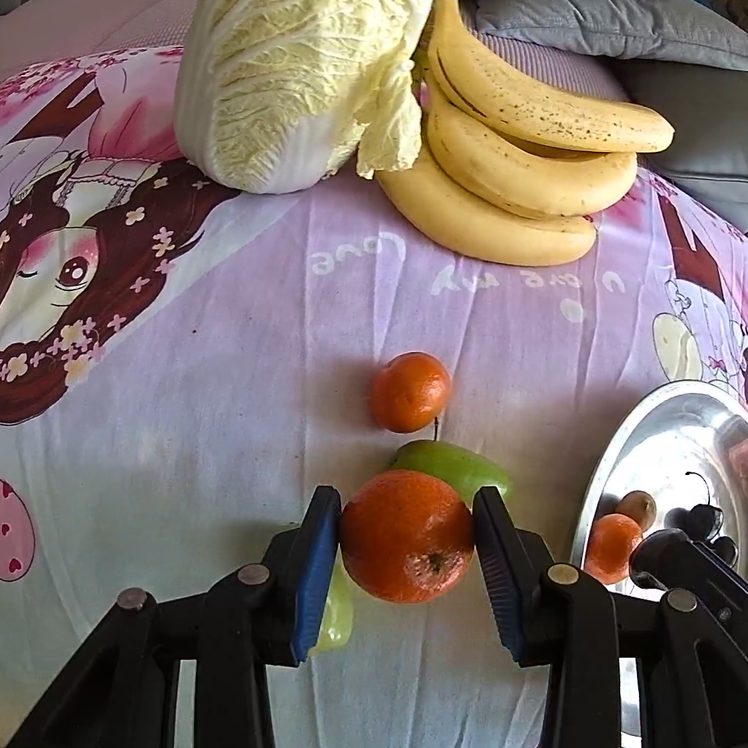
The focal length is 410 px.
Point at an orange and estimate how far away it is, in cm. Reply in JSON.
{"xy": [406, 538], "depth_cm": 9.9}
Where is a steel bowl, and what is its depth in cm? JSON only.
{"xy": [685, 427], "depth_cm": 22.8}
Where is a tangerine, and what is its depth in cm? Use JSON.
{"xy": [614, 538], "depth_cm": 16.9}
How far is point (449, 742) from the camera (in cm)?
14.4
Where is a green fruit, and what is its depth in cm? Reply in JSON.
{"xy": [451, 463], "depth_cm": 16.4}
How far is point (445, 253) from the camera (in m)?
0.229
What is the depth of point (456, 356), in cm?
20.7
